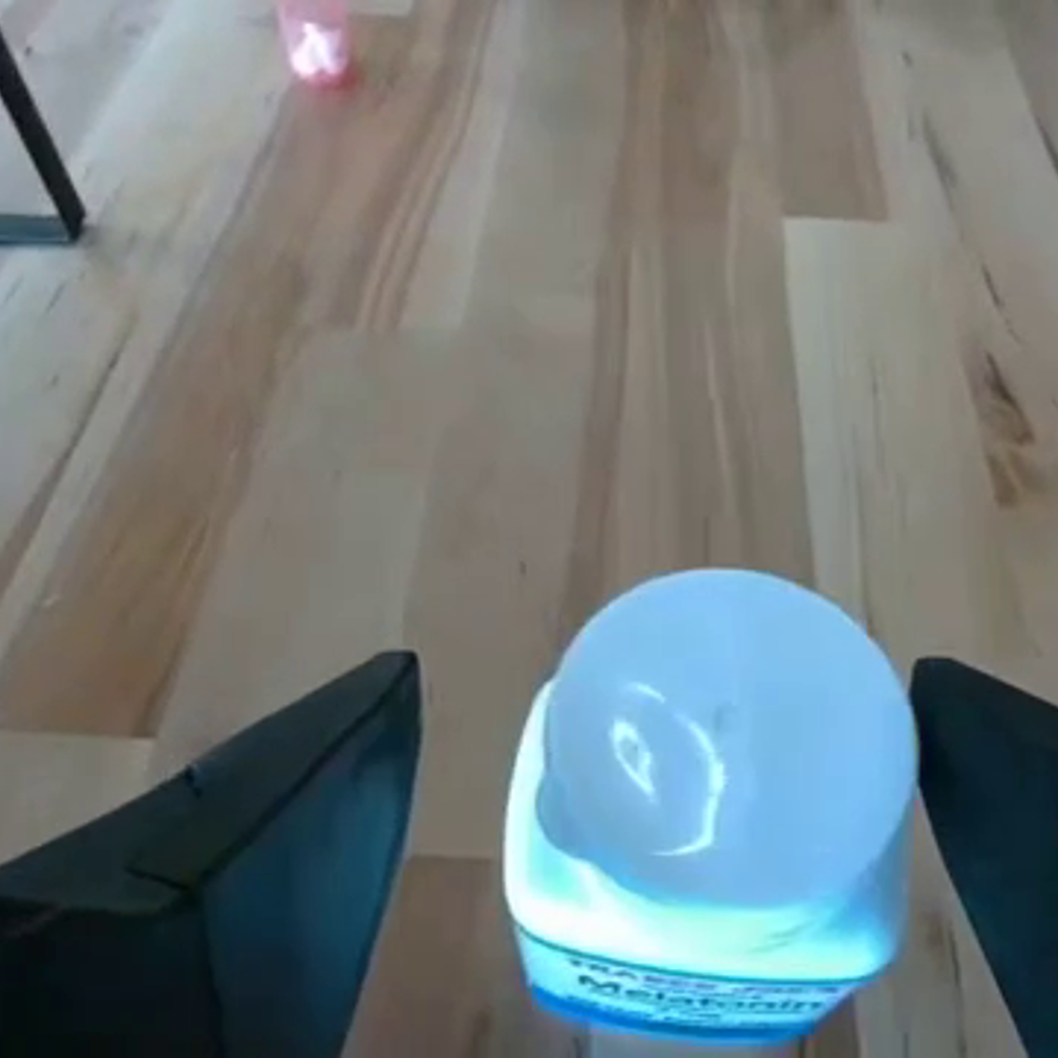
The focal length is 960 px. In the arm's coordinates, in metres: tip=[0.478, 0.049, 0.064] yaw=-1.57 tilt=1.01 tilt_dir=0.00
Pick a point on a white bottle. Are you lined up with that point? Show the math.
White bottle: pixel (718, 747)
Where the gripper would land if lowered straight down: (685, 703)
Gap right in the image ≈ 0.002 m
Gap up in the image ≈ -0.010 m
Image right, in the arm's axes = (cos(yaw), sin(yaw)) = (cos(-1.57), sin(-1.57)) = (0.001, -1.000)
Image up, in the arm's axes = (-sin(yaw), cos(yaw)) = (1.000, 0.001)
Move = gap right × image right + gap up × image up = 0.002 × (0.001, -1.000) + (-0.010) × (1.000, 0.001) = (-0.010, -0.002) m
Target = tip + move = (0.478, 0.049) + (-0.010, -0.002) = (0.468, 0.047) m
Distance to move = √((-0.010)² + (-0.002)²) = 0.010 m
Lined up (within 0.02 m)? 0.010 < 0.02, so yes
